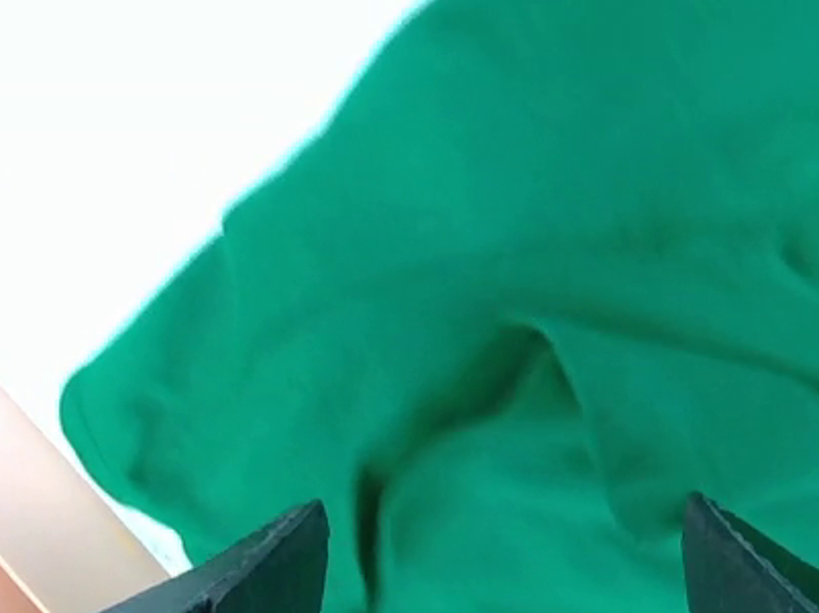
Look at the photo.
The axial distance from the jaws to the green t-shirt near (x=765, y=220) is 4.9 cm.
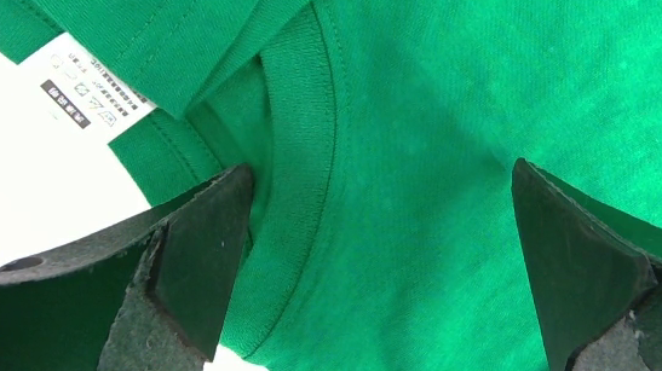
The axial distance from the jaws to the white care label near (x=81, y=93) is 1.4 cm.
